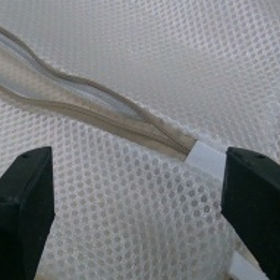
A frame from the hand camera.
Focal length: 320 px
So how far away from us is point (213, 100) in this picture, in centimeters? 16 cm.
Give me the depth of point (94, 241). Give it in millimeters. 129 mm.
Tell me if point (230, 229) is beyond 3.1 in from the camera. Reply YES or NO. YES.
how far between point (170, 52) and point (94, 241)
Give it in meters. 0.11 m.
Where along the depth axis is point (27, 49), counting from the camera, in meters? 0.17 m.
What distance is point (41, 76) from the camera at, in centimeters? 17 cm.
